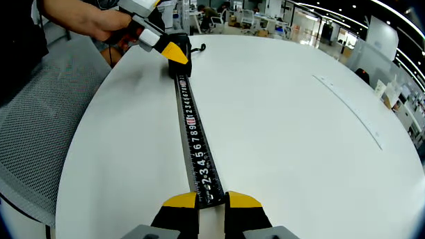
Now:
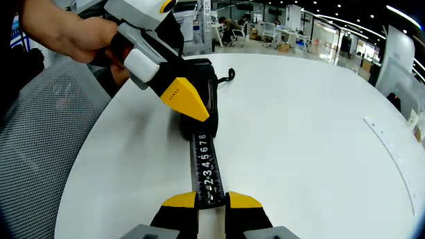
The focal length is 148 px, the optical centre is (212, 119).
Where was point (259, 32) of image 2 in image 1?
[237, 19]
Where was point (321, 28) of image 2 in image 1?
[302, 16]
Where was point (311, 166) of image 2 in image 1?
[253, 90]
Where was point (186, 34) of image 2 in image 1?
[166, 22]
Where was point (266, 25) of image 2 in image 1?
[245, 12]
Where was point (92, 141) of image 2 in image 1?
[103, 91]
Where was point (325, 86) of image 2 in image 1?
[281, 55]
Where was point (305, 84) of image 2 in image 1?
[261, 53]
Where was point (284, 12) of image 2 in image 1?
[265, 0]
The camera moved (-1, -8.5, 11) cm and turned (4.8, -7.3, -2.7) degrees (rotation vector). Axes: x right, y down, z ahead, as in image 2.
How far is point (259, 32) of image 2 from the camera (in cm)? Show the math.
In image 1: (237, 19)
Lens distortion: too large to triangulate
Estimated depth ≈ 391.9 cm
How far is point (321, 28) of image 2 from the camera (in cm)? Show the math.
In image 1: (302, 16)
Lens distortion: too large to triangulate
Estimated depth ≈ 329.5 cm
